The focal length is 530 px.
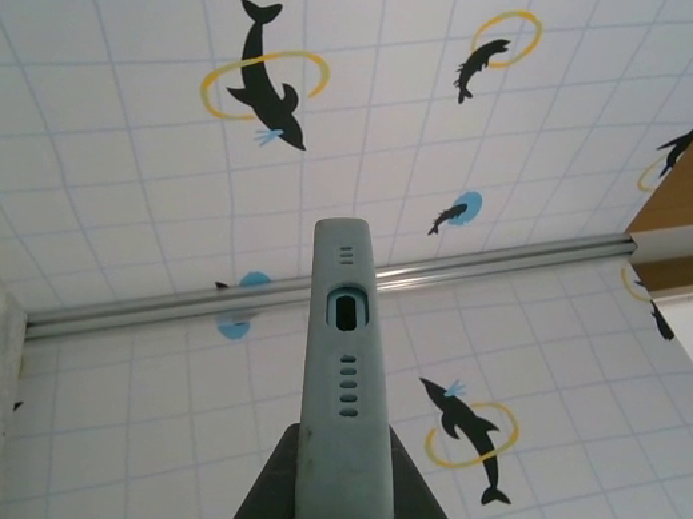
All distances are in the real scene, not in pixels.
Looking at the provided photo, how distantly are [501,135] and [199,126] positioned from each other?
365 mm

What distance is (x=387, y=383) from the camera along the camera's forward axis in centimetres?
73.5

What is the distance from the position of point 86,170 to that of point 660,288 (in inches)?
51.25

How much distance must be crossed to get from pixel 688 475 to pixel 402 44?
66.5 centimetres

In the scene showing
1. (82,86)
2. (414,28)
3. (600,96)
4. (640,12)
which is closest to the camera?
(82,86)

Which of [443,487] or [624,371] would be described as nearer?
[443,487]

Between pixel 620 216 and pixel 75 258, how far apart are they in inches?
32.44

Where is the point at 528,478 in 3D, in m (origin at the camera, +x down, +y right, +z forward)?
(0.284, 0.235, 0.675)

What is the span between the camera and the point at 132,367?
0.71m

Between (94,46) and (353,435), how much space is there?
1.579 feet

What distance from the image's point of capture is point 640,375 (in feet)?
2.56

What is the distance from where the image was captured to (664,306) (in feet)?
4.38

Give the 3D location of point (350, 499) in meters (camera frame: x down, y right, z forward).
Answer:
(0.032, 0.001, 0.069)

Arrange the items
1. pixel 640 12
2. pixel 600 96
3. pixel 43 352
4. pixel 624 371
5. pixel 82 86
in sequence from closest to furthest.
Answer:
pixel 82 86 → pixel 640 12 → pixel 600 96 → pixel 43 352 → pixel 624 371

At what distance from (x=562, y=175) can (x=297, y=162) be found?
0.39 m

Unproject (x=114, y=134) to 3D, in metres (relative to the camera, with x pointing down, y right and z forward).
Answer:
(-0.127, -0.235, 0.523)

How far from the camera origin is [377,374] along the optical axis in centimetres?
8.7

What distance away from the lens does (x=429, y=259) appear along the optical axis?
83.5 cm

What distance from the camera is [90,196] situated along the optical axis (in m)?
0.58

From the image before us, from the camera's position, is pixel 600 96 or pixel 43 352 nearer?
pixel 600 96

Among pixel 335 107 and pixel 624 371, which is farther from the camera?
pixel 624 371

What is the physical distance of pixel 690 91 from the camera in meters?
0.68

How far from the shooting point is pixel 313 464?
0.07m
